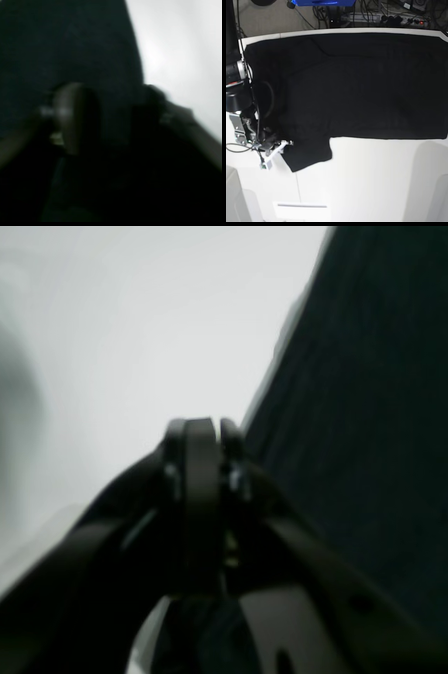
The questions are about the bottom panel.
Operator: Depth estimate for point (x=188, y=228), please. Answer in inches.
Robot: Around 9.9 in.
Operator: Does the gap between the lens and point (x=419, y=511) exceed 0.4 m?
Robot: no
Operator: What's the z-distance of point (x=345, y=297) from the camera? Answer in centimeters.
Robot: Maybe 25.1 cm.
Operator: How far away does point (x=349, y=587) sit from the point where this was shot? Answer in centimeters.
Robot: I'd say 6.8 cm.
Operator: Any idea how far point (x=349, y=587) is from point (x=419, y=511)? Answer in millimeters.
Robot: My estimate is 189 mm.
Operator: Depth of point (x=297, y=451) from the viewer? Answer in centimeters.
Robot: 23.3 cm, roughly.
